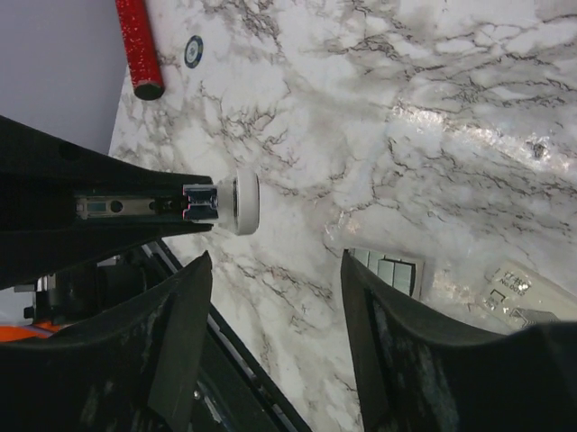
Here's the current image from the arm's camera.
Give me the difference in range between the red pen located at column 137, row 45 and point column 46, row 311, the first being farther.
roughly 96 mm
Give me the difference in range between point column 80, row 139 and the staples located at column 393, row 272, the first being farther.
roughly 388 mm
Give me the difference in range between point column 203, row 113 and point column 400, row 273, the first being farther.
roughly 190 mm
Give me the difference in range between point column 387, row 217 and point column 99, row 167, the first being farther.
roughly 104 mm
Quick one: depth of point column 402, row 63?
roughly 252 mm
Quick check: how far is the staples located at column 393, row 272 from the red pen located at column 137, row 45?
roughly 473 mm
